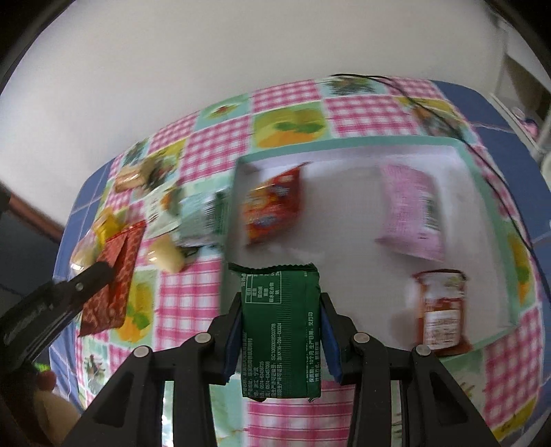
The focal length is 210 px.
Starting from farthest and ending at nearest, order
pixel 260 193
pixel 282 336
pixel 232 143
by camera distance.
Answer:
pixel 232 143
pixel 260 193
pixel 282 336

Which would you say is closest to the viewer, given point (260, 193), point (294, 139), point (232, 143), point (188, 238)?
point (260, 193)

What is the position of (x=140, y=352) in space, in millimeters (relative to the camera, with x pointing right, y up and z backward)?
(-54, -43, -61)

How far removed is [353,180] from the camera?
0.710ft

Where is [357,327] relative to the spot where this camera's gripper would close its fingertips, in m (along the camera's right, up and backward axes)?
(0.065, -0.037, -0.033)

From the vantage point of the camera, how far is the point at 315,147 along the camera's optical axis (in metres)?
0.222

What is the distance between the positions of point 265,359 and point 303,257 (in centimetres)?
11.9

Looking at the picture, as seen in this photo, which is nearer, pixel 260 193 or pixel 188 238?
pixel 260 193

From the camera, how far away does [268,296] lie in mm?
103

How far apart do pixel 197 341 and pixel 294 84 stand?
42.1 centimetres

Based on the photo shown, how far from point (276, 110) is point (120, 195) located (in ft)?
1.140

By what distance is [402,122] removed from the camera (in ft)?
0.754

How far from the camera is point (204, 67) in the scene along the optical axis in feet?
0.944

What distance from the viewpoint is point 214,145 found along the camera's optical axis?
11.80 inches

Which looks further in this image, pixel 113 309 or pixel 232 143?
pixel 232 143

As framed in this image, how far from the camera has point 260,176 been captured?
0.819 feet

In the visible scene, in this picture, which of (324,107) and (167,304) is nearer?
(167,304)

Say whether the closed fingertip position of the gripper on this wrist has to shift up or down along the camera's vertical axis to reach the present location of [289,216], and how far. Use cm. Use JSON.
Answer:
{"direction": "up", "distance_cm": 5.8}

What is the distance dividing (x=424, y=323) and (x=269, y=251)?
6.23 inches

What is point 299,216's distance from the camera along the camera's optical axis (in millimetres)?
216

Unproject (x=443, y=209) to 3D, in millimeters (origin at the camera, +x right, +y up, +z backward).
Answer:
(175, 35, -176)

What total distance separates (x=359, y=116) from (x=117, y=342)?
482 mm

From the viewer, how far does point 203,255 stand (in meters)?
0.233

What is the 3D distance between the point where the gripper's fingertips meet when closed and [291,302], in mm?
29

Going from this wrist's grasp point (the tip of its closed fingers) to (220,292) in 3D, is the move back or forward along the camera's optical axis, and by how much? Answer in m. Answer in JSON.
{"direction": "forward", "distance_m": 0.050}

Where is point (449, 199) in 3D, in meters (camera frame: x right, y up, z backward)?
(0.189, 0.047, -0.177)

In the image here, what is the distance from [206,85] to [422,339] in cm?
51.5
